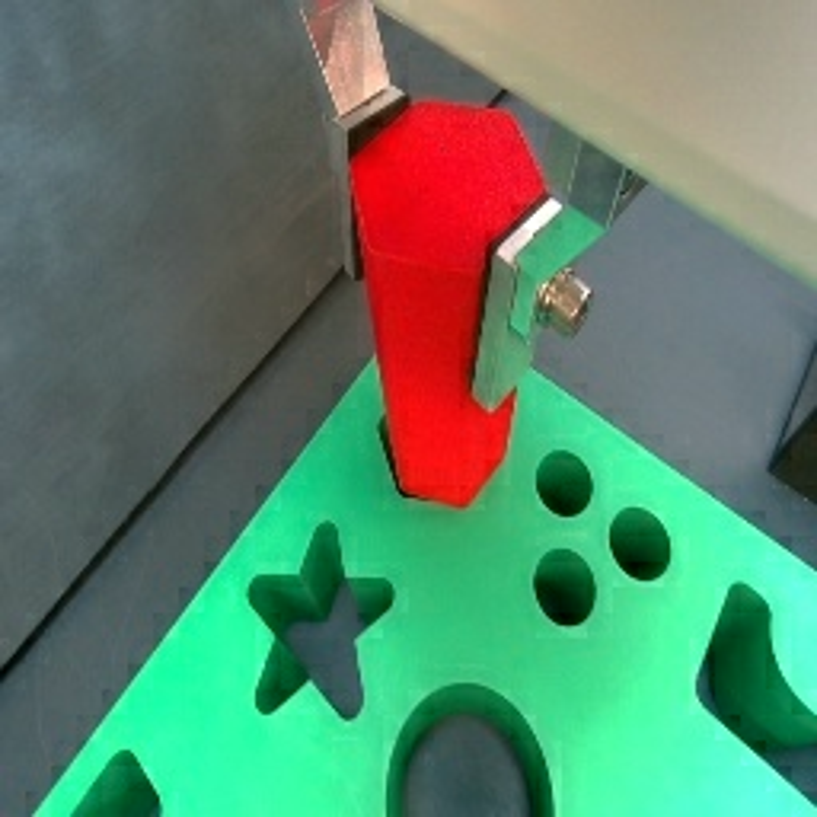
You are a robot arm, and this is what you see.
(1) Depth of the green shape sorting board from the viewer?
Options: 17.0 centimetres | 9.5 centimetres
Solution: 17.0 centimetres
